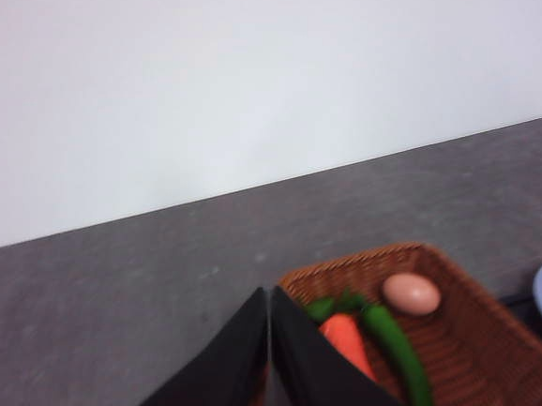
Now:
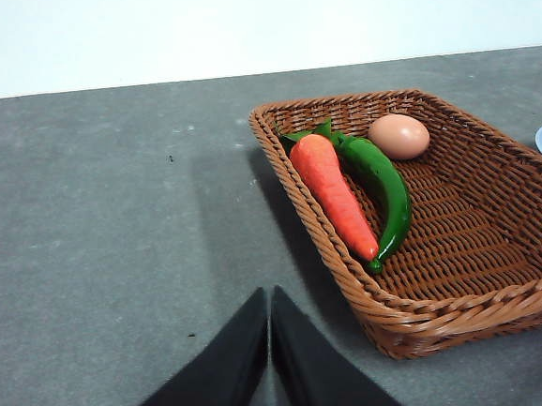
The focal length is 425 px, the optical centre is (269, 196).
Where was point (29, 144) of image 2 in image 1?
[72, 307]
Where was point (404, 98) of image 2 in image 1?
[412, 252]
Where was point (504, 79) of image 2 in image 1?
[498, 177]
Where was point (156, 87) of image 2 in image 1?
[175, 212]
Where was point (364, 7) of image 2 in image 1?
[360, 115]
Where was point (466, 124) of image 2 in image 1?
[471, 293]
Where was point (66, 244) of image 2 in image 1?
out of view
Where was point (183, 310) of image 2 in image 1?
out of view
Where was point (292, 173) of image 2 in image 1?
hidden
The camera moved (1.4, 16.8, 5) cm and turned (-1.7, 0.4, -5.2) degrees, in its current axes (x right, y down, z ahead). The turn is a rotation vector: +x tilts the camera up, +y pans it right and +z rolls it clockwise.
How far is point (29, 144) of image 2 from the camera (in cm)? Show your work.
Same point in image 1: (72, 307)
Lens distortion: small
Corrected for the turn = (72, 307) rotated by (1.7, -0.4, 5.2) degrees = (61, 276)
Disparity in y = 276 - 144 = 132 px
Pixels from centre = 276 - 196 = 80 px
Depth = (focal length × move down - pixels from centre × move ahead) / disparity = (425 × 16.8 - 80 × 5) / 132 = (7140 - 400) / 132 = 6740 / 132 = 51.1 cm
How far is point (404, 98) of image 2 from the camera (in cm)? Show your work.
Same point in image 1: (412, 252)
Lens distortion: small
Corrected for the turn = (412, 252) rotated by (1.7, -0.4, 5.2) degrees = (403, 252)
Disparity in y = 252 - 98 = 154 px
Pixels from centre = 252 - 196 = 56 px
Depth = (focal length × move down - pixels from centre × move ahead) / disparity = (425 × 16.8 - 56 × 5) / 154 = (7140 - 280) / 154 = 6860 / 154 = 44.5 cm
